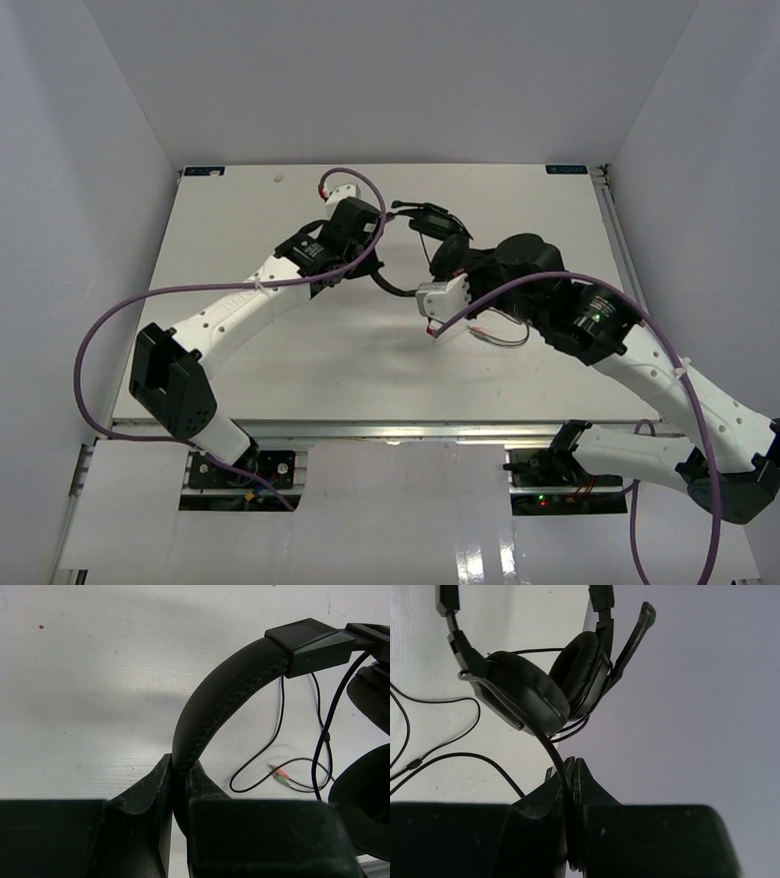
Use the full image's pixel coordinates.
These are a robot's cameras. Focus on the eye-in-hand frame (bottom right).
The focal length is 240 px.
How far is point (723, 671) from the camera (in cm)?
54.9
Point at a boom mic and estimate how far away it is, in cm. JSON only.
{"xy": [634, 637], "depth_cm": 22.5}
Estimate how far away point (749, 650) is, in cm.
51.9
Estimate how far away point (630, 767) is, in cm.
69.6
